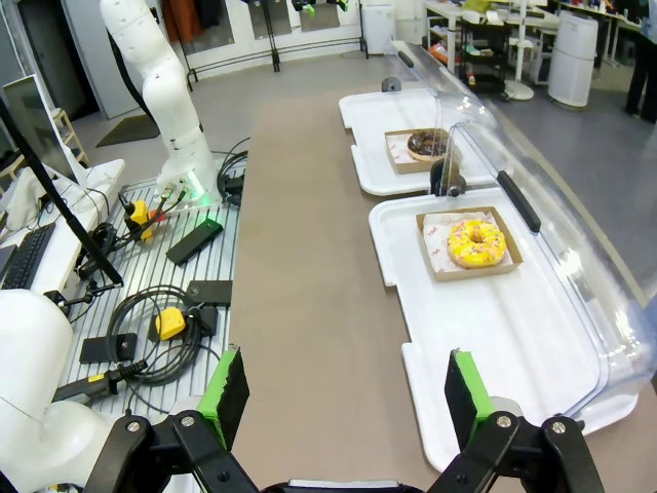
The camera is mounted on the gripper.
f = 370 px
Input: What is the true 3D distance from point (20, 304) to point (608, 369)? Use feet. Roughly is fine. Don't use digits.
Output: Two feet.
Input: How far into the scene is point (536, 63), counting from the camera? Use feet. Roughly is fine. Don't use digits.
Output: Ten feet.
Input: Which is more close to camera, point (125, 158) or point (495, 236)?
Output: Point (495, 236).
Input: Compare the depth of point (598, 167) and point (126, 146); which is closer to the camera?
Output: Point (598, 167).
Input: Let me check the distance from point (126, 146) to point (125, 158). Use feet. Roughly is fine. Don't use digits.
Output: One foot.
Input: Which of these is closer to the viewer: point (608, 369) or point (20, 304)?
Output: Point (608, 369).
